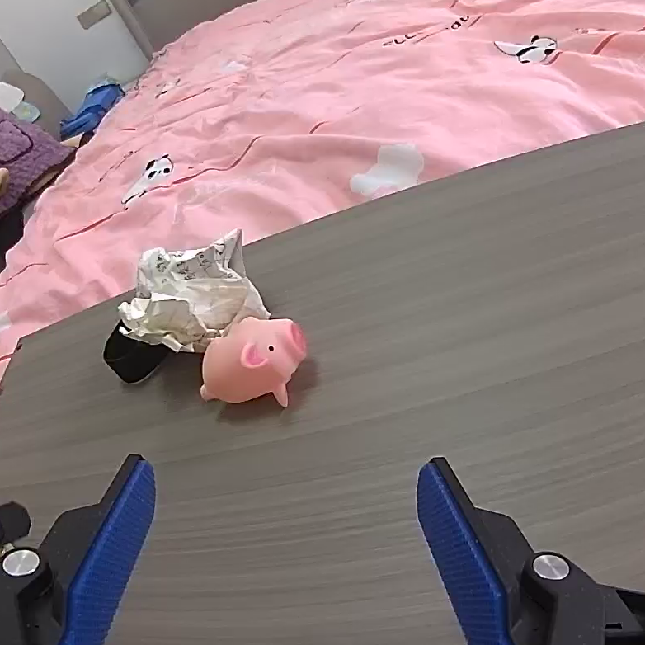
### Is the pink toy pig narrow enough relative to a 2 cm gripper opening? Format: JSON
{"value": false}

### As the camera sees it, how much left or right, up or down, and forward or back does the pink toy pig at 247,362 need to travel to get to the paper at 192,295? Use cm. Positive means right and up and forward. Format: JSON
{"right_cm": -2.8, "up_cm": 3.0, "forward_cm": 3.1}

